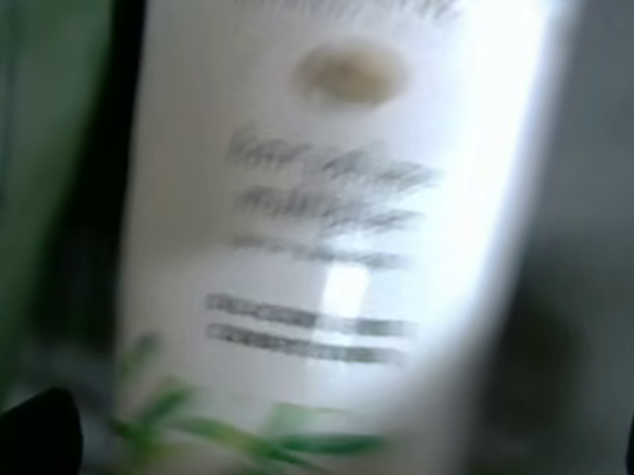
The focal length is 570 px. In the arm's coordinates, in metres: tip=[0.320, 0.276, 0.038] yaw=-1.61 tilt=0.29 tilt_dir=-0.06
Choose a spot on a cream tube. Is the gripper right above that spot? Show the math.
Cream tube: at (338, 134)
Going straight down, the gripper lands at: (341, 373)
Error right in the image ≈ -0.001 m
Error up in the image ≈ 0.048 m
Image right, in the arm's axes = (cos(yaw), sin(yaw)) = (cos(-1.61), sin(-1.61)) = (-0.039, -0.999)
Image up, in the arm's axes = (-sin(yaw), cos(yaw)) = (0.999, -0.039)
Move = error right * image right + error up * image up = -0.001 * (-0.039, -0.999) + 0.048 * (0.999, -0.039) = (0.048, -0.001) m
Goal = tip + move = (0.320, 0.276) + (0.048, -0.001) = (0.368, 0.275) m
Distance to move = sqrt(0.048^2 + (-0.001)^2) = 0.048 m
Lined up (within 0.02 m)? 0.048 >= 0.02, so no
